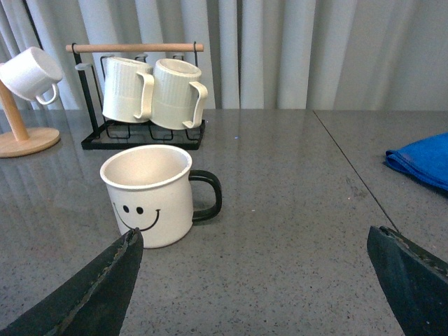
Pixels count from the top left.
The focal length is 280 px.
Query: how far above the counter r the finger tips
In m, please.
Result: I'd estimate 0.158 metres.
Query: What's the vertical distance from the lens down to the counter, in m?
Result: It's 0.228 metres up.
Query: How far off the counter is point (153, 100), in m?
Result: Its height is 0.100 metres.
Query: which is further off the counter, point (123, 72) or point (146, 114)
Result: It's point (123, 72).
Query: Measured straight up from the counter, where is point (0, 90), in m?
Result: It's 0.114 metres up.
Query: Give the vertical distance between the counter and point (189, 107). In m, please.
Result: It's 0.087 metres up.
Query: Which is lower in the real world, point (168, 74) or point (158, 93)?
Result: It's point (158, 93).
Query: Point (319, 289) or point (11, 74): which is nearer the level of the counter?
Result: Point (319, 289) is lower.
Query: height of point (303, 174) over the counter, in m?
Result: Its height is 0.000 metres.
